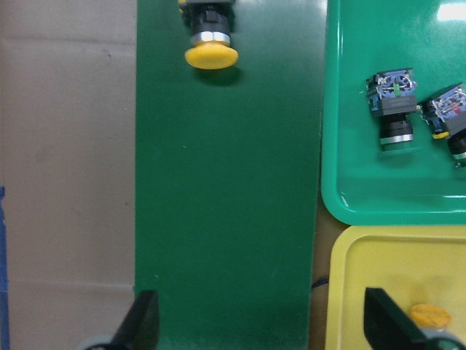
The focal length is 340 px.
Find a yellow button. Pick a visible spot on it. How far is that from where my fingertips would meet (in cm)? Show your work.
Where the fingertips would meet: at (260, 299), depth ≈ 16.0 cm
Yellow button: at (211, 55), depth ≈ 24.3 cm
Forward = object depth - fingertip depth = 24.3 - 16.0 = 8.3 cm
Right of the fingertips ≈ -2.9 cm
Down from the fingertips ≈ -14.5 cm
Straight-line distance = √(forward² + right² + down²) = √(8.3² + (-2.9)² + (-14.5)²) = 17.0 cm
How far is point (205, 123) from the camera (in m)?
0.267
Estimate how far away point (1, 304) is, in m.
0.356
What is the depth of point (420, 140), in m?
0.342
